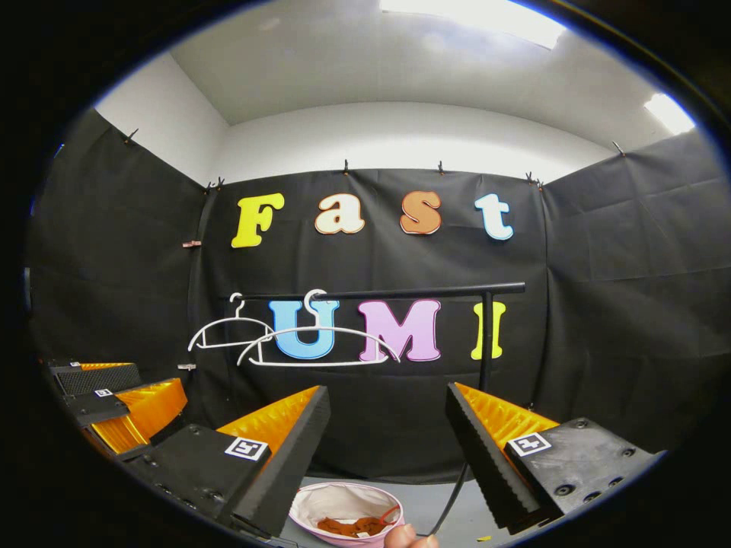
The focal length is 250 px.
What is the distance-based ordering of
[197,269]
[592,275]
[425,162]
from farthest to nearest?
1. [425,162]
2. [197,269]
3. [592,275]

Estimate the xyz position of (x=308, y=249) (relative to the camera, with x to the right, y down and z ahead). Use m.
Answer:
(-0.263, -0.130, 1.097)

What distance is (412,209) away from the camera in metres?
1.136

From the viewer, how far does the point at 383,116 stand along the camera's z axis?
1697 mm

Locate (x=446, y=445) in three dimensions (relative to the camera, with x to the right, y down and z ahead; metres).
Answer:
(0.370, 0.940, 0.844)

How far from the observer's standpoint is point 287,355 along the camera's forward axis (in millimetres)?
985

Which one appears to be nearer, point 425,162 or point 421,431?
point 421,431

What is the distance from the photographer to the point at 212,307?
105.9 cm

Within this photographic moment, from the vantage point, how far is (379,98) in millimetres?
1759

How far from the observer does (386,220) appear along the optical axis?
3.704 ft

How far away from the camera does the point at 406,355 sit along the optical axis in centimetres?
95.1

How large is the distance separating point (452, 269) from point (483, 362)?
79.7 cm

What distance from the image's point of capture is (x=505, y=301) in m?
0.975

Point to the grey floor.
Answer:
[428,501]

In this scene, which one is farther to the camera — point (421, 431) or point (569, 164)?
point (569, 164)

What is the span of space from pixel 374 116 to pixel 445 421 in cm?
248.9

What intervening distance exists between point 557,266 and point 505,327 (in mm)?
456

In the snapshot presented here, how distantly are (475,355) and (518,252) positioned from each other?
23.98 inches
